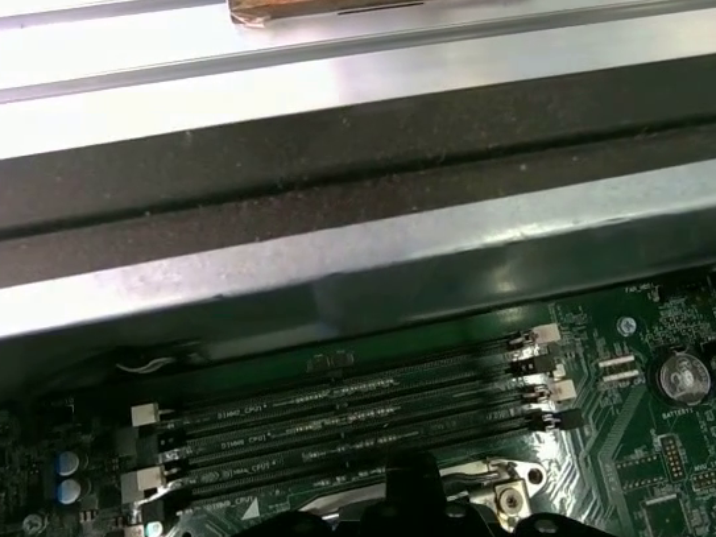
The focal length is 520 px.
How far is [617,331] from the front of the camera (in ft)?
0.671

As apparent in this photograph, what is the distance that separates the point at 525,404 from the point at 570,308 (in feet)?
0.143

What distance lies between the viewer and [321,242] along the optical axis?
0.180 feet

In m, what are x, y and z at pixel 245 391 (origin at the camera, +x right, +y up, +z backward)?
(-0.042, -0.046, -0.196)

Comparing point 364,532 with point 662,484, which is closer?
point 364,532

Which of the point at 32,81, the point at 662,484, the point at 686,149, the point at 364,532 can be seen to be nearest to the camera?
the point at 686,149

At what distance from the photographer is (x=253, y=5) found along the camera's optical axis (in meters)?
0.252

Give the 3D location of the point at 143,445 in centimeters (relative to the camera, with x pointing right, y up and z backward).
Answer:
(-7.1, -5.8, -17.4)

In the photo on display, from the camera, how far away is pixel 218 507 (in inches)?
7.32

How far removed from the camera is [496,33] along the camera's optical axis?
0.861ft

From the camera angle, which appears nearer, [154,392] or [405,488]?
[405,488]

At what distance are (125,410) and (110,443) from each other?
0.48 inches

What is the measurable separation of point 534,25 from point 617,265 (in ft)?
0.511

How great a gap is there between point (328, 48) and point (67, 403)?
0.194 m

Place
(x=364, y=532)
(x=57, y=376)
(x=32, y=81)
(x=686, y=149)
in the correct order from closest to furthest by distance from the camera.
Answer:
(x=686, y=149) < (x=364, y=532) < (x=57, y=376) < (x=32, y=81)

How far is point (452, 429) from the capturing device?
193 mm

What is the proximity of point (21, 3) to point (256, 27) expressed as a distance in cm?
11.6

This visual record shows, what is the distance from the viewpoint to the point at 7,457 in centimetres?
19.0

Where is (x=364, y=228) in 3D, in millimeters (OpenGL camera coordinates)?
(1, 4, -55)

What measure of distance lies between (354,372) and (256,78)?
5.92 inches

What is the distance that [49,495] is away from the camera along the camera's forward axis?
0.613 ft

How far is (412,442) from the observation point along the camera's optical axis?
191mm

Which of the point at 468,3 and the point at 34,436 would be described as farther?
the point at 468,3
